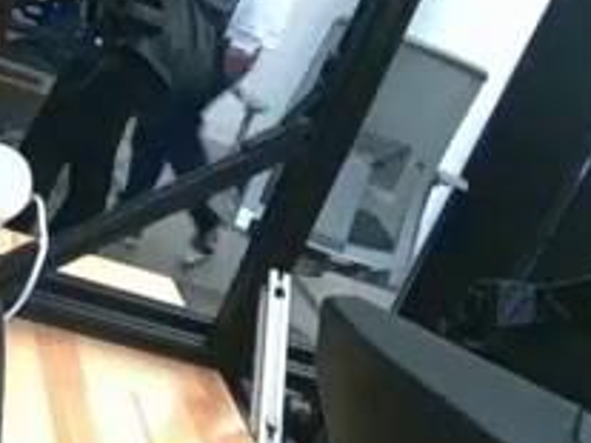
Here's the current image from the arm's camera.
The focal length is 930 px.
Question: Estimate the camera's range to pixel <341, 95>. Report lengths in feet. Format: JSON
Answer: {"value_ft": 2.5}

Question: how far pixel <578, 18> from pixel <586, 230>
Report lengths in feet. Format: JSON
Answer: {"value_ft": 2.3}

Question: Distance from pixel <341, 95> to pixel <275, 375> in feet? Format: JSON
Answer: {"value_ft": 0.8}

